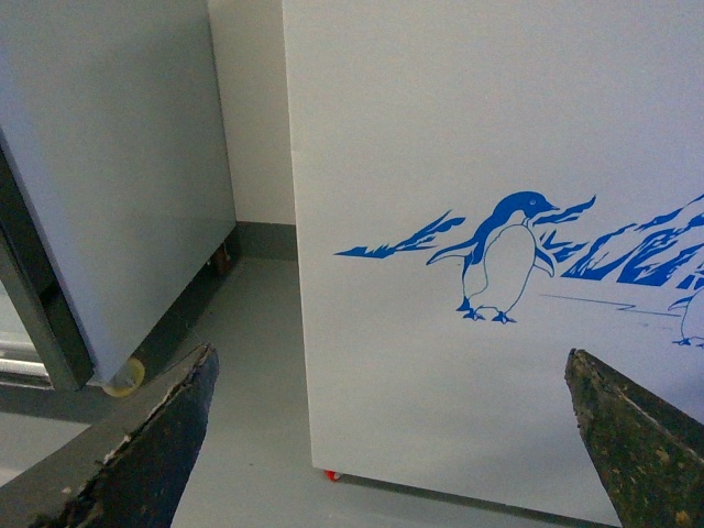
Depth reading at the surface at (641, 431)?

approximately 77mm

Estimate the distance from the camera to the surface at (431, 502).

approximately 586mm

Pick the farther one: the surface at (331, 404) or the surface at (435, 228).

the surface at (331, 404)

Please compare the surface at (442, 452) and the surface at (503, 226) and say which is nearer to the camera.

the surface at (503, 226)

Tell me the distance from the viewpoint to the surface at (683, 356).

approximately 389mm

